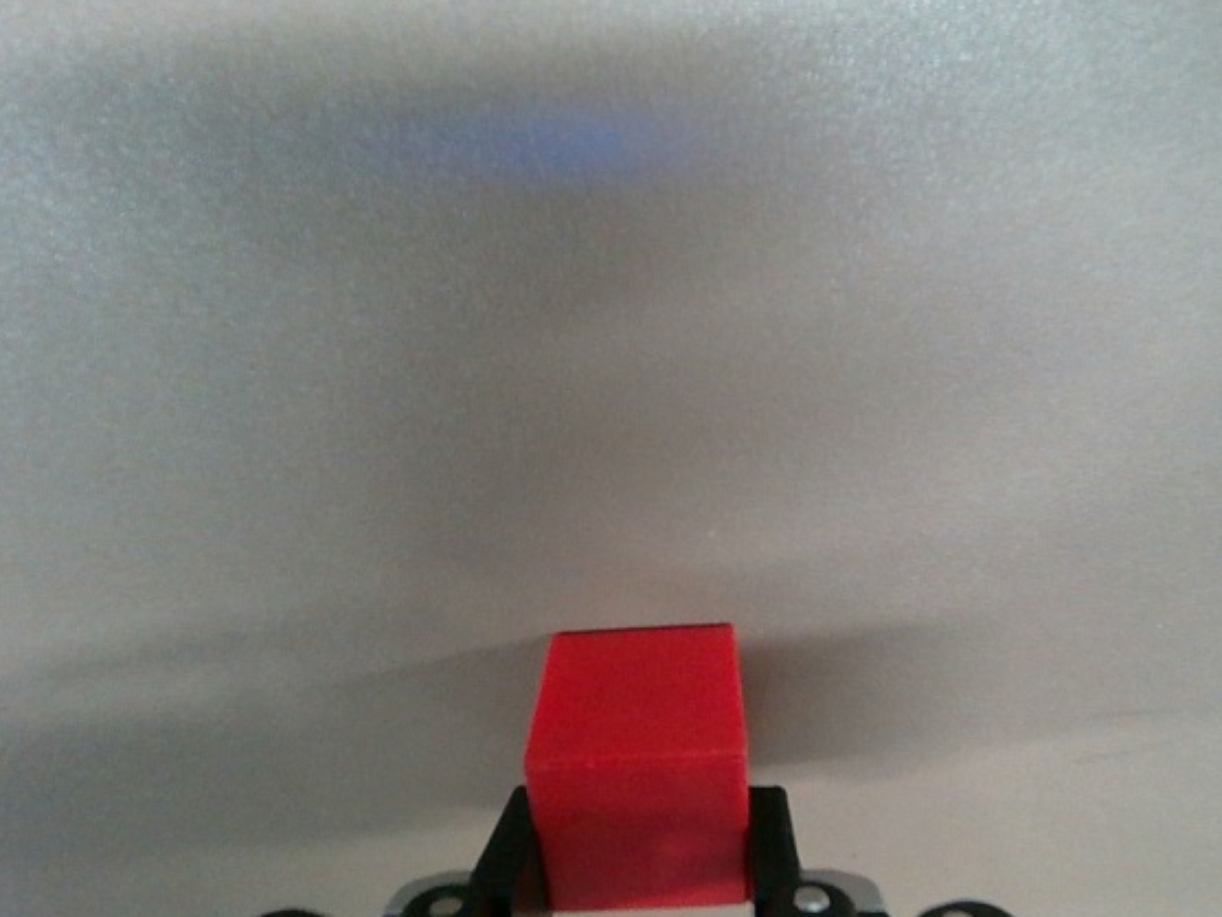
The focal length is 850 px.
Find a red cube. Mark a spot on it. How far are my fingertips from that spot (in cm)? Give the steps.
Where the fingertips would meet: at (649, 830), depth: about 16.4 cm
Red cube: at (639, 746), depth: about 12.9 cm
Ahead = object depth - fingertip depth = 12.9 - 16.4 = -3.5 cm
Right of the fingertips: about 0.1 cm
Down from the fingertips: about -2.5 cm
Straight-line distance = sqrt(ahead^2 + right^2 + down^2) = sqrt((-3.5)^2 + 0.1^2 + (-2.5)^2) = 4.3 cm
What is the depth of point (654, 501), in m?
0.150
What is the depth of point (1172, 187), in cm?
12.8
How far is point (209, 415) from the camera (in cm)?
13.9
